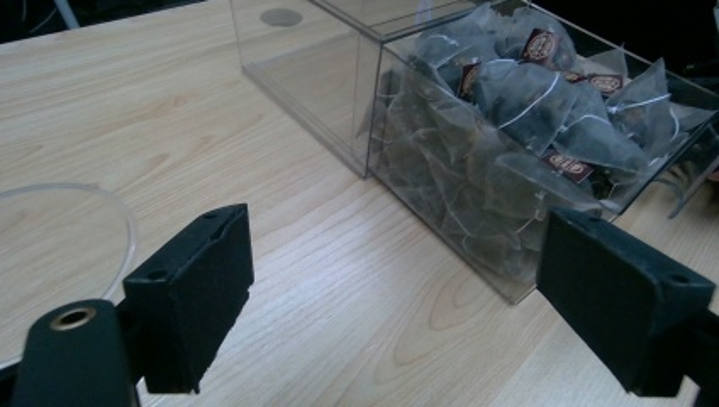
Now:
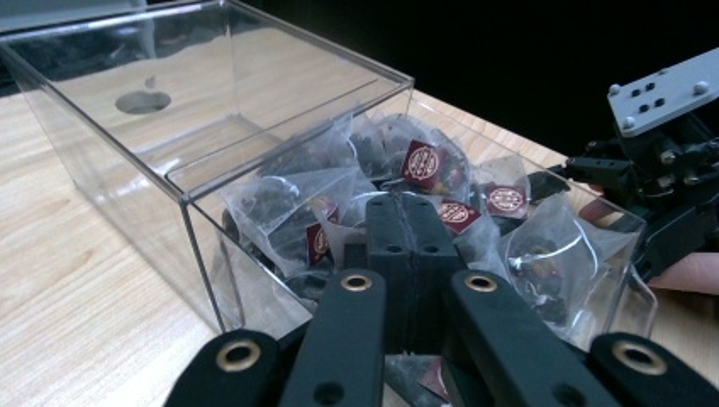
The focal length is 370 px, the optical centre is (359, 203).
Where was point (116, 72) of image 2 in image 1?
out of view
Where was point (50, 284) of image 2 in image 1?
[238, 131]
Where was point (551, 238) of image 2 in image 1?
[641, 99]
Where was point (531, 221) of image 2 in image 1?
[626, 88]
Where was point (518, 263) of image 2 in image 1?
[613, 110]
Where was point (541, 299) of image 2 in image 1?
[629, 135]
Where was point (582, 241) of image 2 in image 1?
[666, 105]
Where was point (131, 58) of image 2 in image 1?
out of view
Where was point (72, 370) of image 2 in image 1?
[263, 181]
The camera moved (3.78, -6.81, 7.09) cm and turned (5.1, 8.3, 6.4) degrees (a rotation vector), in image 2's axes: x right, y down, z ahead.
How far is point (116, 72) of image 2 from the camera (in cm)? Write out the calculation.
Match in image 1: out of view, so can't triangulate
Depth: about 25.8 cm
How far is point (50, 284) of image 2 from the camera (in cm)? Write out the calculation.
Match in image 1: (238, 131)
Lens distortion: small
Corrected for the turn = (238, 131) rotated by (-5.1, -8.3, -6.4) degrees = (171, 179)
Shift in x = 171 - 50 = 121 px
Pixels from centre = 171 - 359 = -188 px
Depth = (focal length * move right - pixels from centre * move ahead) / shift = (370 * 3.78 - (-188) * 7.09) / 121 = (1398.6 - (-1332.92)) / 121 = 2731.52 / 121 = 22.6 cm
